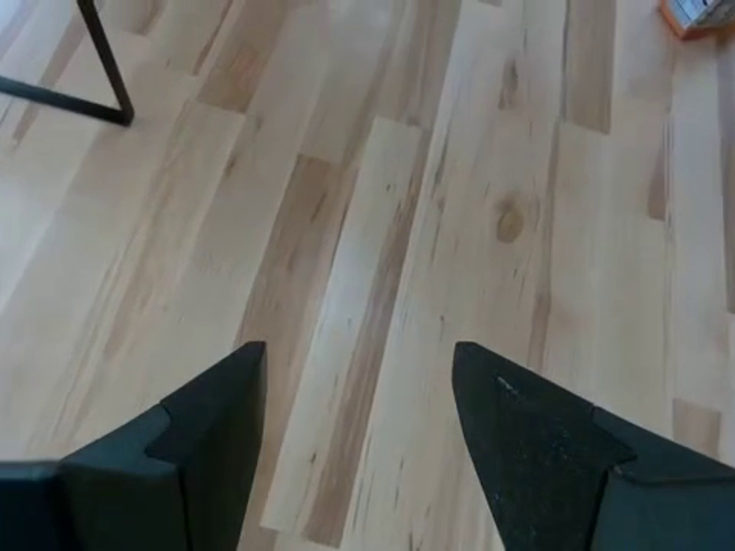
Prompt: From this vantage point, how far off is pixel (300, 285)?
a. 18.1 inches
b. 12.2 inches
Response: b. 12.2 inches

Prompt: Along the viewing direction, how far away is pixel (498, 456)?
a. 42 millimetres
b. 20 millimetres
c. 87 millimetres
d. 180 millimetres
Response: c. 87 millimetres

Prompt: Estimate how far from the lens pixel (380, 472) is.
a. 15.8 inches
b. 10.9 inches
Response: b. 10.9 inches

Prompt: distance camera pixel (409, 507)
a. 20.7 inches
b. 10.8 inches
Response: b. 10.8 inches

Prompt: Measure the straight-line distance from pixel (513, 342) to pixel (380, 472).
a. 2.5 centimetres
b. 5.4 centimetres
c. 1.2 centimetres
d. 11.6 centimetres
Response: d. 11.6 centimetres

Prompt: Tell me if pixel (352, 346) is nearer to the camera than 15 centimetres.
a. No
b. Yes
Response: a. No

